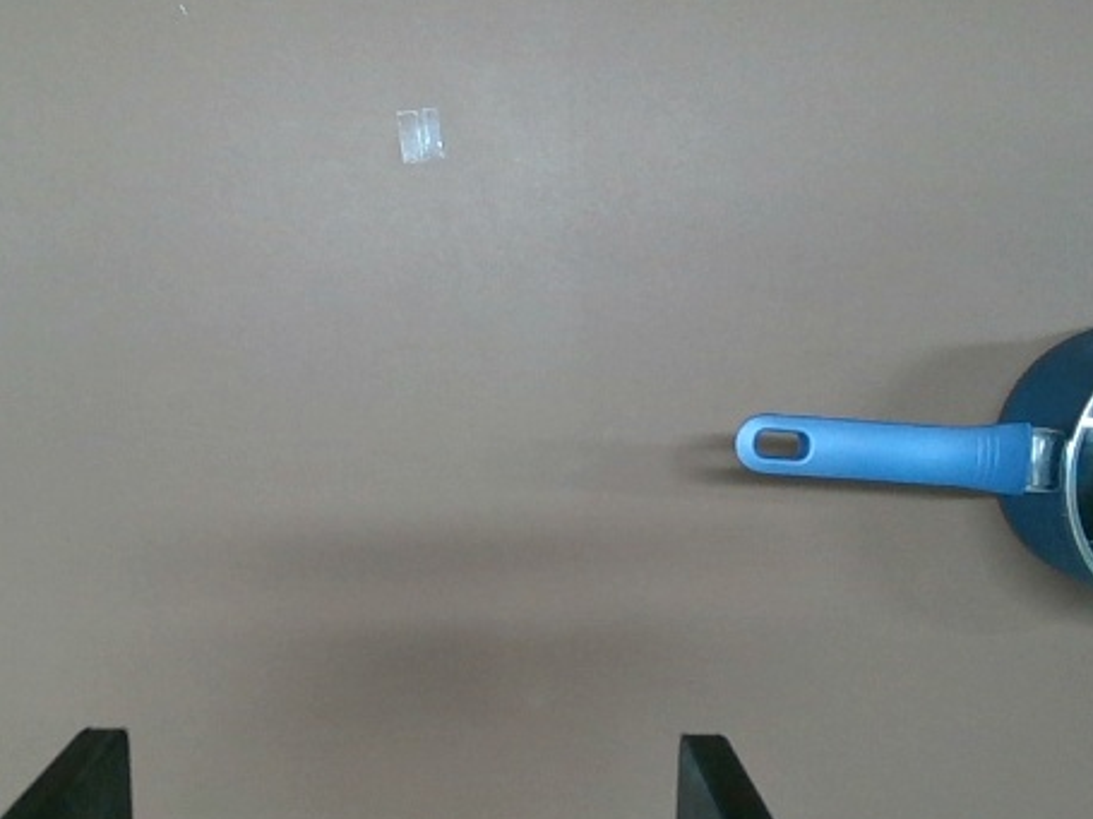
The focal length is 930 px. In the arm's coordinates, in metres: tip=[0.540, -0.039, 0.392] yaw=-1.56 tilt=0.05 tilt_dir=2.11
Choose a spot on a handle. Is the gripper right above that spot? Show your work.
Handle: at (983, 459)
Going straight down, the gripper lands at: (476, 428)
Error right in the image ≈ 0.260 m
Error up in the image ≈ -0.009 m
Image right, in the arm's axes = (cos(yaw), sin(yaw)) = (cos(-1.56), sin(-1.56)) = (0.011, -1.000)
Image up, in the arm's axes = (-sin(yaw), cos(yaw)) = (1.000, 0.011)
Move = error right × image right + error up × image up = 0.260 × (0.011, -1.000) + (-0.009) × (1.000, 0.011) = (-0.006, -0.260) m
Target = tip + move = (0.540, -0.039) + (-0.006, -0.260) = (0.534, -0.299) m
Distance to move = √((-0.006)² + (-0.260)²) = 0.260 m
Lined up (within 0.02 m)? 0.260 ≥ 0.02, so no
